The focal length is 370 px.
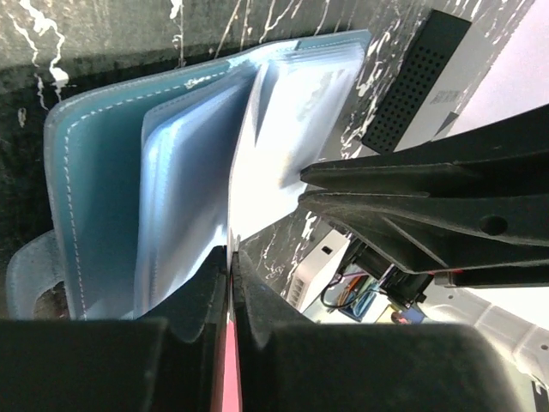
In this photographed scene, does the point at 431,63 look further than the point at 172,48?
Yes

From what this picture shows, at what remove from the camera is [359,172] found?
18.1 cm

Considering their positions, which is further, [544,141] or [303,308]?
[303,308]

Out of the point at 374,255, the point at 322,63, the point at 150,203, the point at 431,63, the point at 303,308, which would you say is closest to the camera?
the point at 150,203

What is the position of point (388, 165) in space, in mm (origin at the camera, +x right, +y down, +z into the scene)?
(52, -19, 177)

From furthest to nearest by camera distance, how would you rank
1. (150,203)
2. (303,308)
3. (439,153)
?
1. (303,308)
2. (439,153)
3. (150,203)

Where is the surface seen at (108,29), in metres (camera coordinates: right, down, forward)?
(-0.038, -0.040, 0.080)

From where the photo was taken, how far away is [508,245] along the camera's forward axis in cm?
17.1

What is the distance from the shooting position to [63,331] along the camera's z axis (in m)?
0.031

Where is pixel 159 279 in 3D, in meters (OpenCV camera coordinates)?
(-0.037, 0.024, 0.116)

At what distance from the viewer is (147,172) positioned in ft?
0.295

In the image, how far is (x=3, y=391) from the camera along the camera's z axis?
1.07 inches

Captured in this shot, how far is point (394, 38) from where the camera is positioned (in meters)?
0.225

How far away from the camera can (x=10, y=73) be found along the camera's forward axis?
0.225 feet

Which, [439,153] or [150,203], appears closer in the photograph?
[150,203]

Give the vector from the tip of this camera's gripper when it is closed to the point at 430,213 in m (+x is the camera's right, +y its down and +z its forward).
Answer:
(0.085, -0.016, 0.018)

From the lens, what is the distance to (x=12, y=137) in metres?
0.076

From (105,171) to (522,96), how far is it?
0.755 metres

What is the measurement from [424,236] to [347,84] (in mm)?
82

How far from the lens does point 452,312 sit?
22.12 inches

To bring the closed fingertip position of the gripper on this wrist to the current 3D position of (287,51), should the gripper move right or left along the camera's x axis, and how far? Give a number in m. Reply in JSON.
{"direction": "right", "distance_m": 0.023}

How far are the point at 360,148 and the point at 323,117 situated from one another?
143 millimetres

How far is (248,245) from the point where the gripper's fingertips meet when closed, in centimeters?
9.0

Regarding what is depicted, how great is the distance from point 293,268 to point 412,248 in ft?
0.619

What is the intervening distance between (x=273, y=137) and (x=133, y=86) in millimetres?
73

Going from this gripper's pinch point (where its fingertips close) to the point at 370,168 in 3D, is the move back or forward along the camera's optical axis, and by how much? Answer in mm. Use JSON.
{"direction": "forward", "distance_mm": 30}

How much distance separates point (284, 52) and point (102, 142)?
0.077 meters
